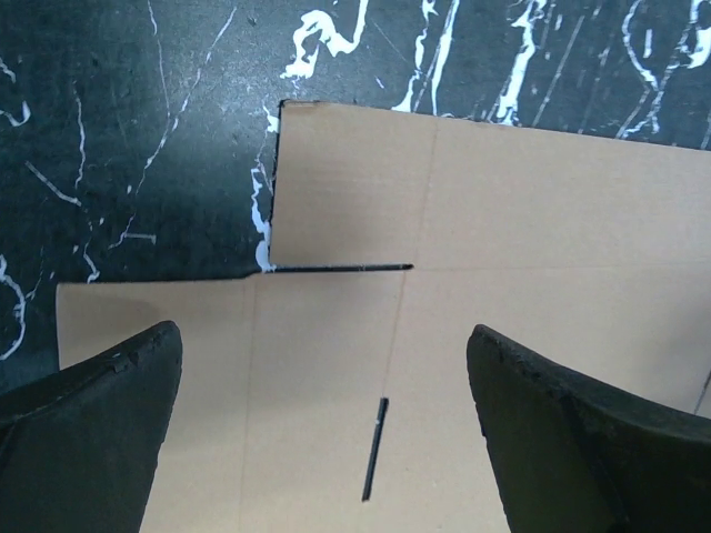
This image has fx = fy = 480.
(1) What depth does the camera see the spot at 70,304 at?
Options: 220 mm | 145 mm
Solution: 145 mm
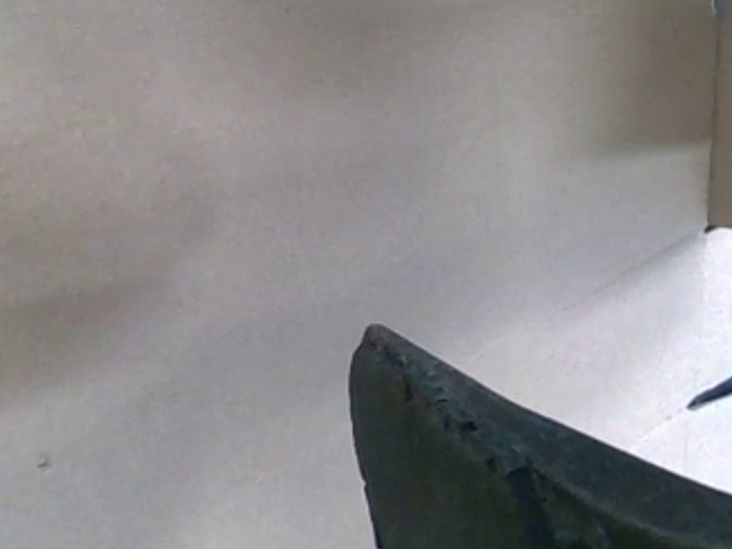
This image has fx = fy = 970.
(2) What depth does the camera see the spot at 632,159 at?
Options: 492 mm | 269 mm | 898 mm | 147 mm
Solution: 269 mm
